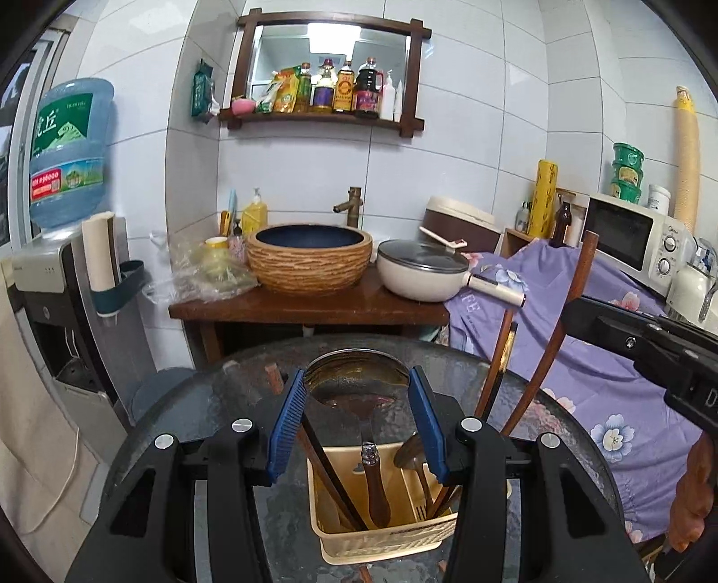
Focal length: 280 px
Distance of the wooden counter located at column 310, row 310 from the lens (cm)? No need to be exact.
Approx. 69 centimetres

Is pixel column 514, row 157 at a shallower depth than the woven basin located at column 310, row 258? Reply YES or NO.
NO

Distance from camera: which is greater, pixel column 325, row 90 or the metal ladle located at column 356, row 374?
Pixel column 325, row 90

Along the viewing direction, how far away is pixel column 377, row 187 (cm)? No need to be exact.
Approx. 101 centimetres

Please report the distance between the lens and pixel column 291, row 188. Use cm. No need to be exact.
Approx. 97 centimetres

